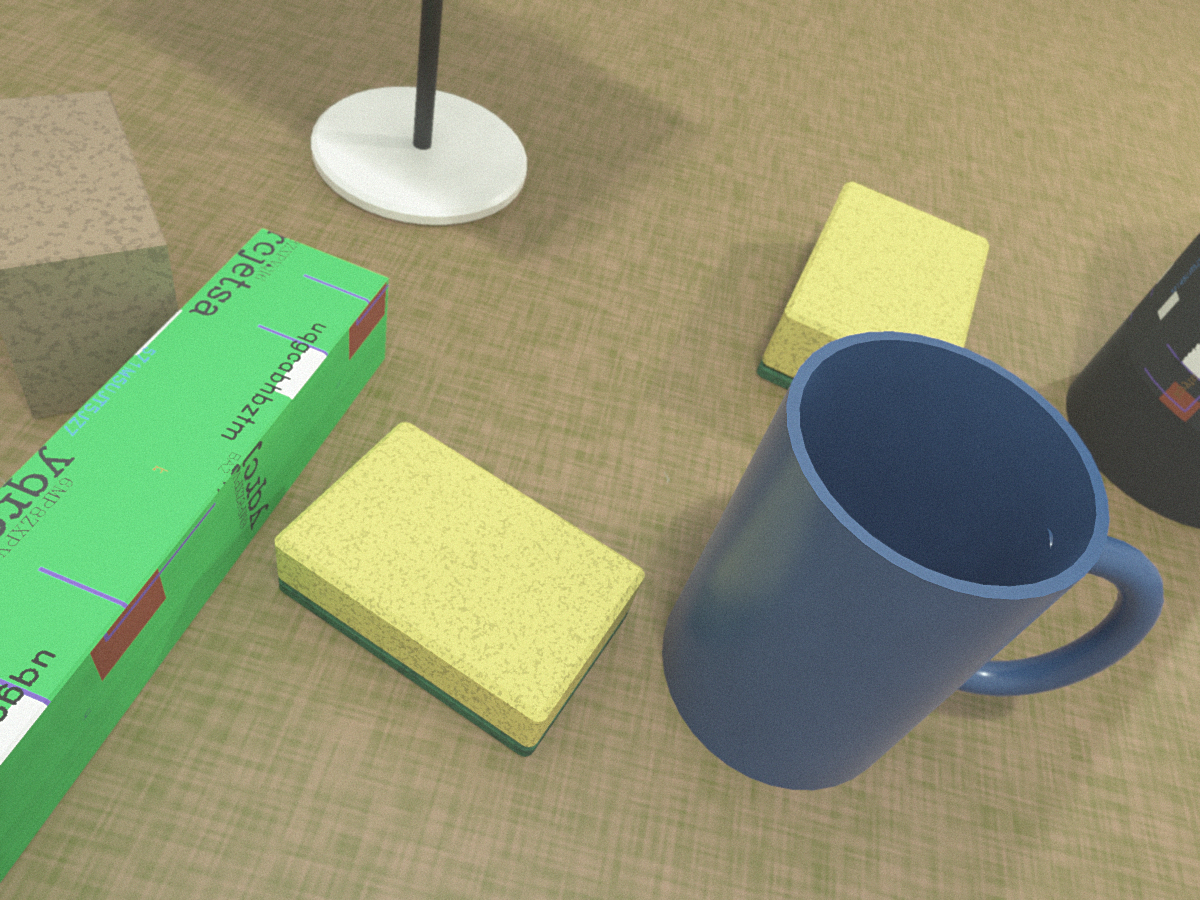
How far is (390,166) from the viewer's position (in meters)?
0.395

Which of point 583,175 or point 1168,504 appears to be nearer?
point 1168,504

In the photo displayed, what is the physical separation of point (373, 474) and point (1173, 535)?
0.297 meters

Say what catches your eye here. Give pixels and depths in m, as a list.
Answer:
- mug (862, 623): 0.205 m

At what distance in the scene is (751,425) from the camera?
35.6cm

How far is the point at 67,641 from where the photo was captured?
0.215 metres

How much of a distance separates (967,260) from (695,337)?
0.116 metres

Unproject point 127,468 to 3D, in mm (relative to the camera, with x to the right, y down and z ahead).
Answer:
(-121, 5, 246)

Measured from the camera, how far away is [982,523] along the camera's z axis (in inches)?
9.97

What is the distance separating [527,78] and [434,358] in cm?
19.9

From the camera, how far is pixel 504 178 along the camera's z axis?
1.330ft

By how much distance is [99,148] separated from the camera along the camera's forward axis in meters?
0.287

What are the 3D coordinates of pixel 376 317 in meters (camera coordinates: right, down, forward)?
(-0.073, -0.043, 0.313)

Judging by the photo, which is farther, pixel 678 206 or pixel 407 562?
pixel 678 206

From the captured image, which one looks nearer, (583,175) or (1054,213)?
(583,175)

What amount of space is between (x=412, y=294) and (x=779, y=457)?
0.197m

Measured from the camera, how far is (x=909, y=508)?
0.896 ft

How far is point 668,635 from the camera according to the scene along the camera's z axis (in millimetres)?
284
